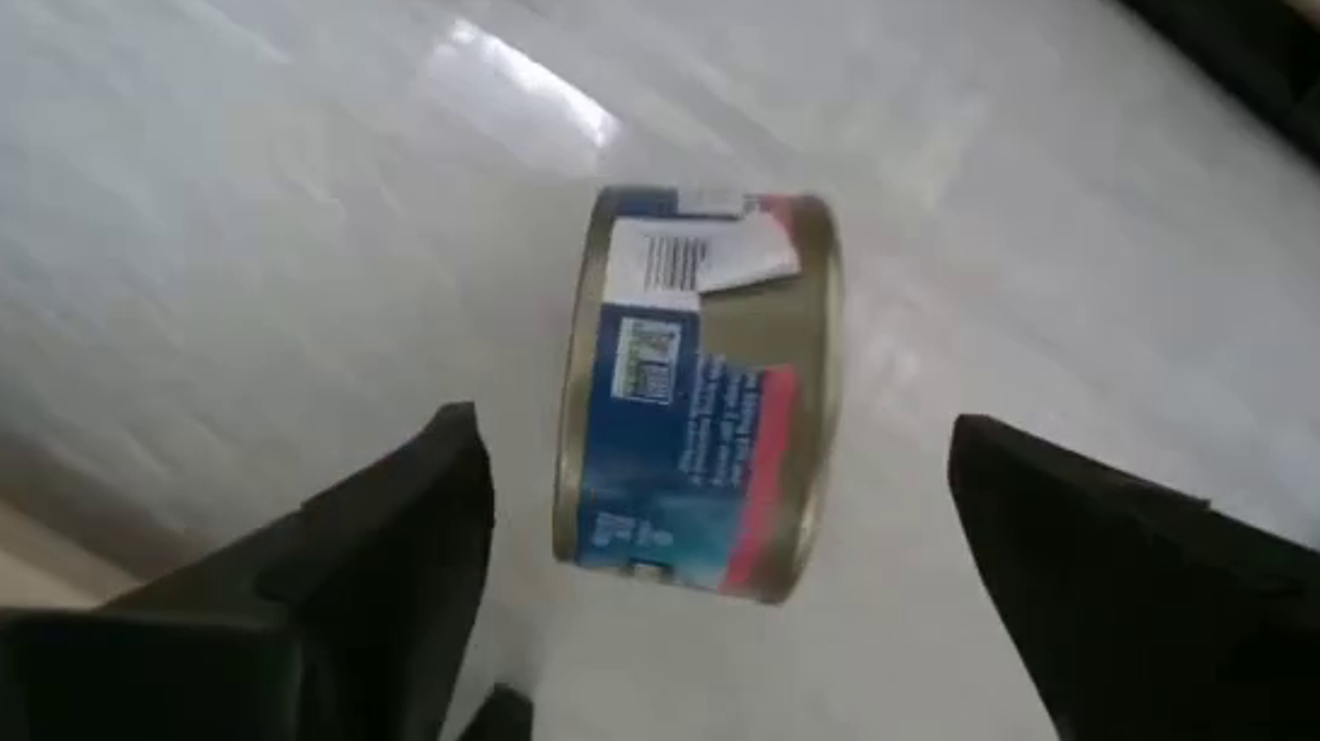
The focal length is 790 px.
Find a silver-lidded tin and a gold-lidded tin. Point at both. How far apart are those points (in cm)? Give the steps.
Silver-lidded tin: pixel (701, 386), depth: about 11.4 cm
Gold-lidded tin: pixel (764, 325), depth: about 11.5 cm
Offset in the image plane: about 1.3 cm
Depth offset = 11.5 - 11.4 = 0.1 cm
Distance = sqrt(offset in the image plane^2 + depth offset^2) = sqrt(1.3^2 + 0.1^2) = 1.3 cm
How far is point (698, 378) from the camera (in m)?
0.114
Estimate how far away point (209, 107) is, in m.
0.189
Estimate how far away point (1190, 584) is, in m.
0.064
